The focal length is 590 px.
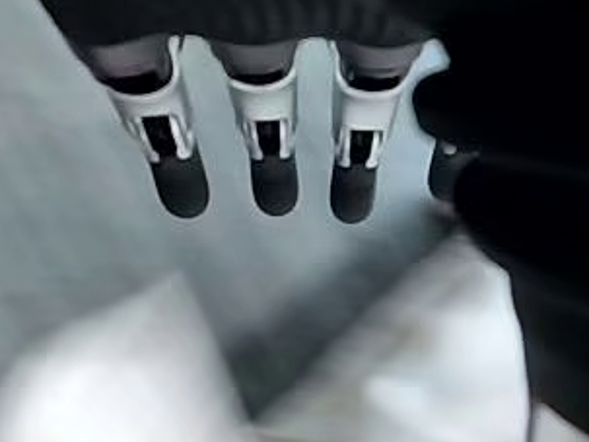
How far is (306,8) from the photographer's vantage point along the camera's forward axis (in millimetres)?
84

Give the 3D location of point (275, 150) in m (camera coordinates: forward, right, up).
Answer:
(0.182, -0.006, 0.021)

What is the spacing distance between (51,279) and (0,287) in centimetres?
5.4

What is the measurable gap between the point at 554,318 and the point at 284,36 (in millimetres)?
58

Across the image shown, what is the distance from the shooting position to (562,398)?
0.276 feet

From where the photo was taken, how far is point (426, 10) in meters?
0.07

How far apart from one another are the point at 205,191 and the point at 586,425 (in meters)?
0.12

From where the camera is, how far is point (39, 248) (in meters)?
0.69

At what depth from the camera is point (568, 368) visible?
0.08m

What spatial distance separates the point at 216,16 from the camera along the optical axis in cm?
9.1

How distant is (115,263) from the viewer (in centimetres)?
73.3

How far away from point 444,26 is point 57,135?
2.435 feet

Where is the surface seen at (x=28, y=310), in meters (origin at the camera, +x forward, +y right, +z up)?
(0.656, -0.294, -0.100)

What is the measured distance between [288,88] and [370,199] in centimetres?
5.3

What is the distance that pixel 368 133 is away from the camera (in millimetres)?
171

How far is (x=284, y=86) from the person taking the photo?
0.519ft

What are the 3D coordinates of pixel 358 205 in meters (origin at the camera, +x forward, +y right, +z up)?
(0.198, 0.022, 0.005)
